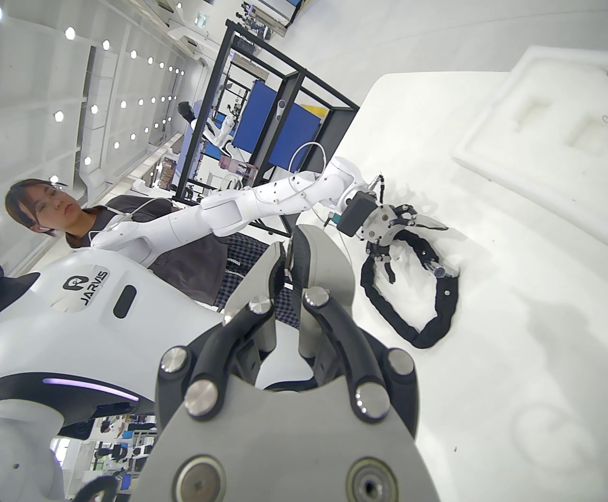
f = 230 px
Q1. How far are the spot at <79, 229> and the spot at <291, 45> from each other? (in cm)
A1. About 511.6 cm

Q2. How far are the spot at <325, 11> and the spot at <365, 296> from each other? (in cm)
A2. About 486.7 cm

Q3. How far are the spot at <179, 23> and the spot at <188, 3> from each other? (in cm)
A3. About 49.0 cm

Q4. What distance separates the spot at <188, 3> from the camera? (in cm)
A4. About 447.8 cm

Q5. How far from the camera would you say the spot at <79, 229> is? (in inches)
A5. About 31.2 in

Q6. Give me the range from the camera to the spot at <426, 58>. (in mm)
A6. About 1322 mm

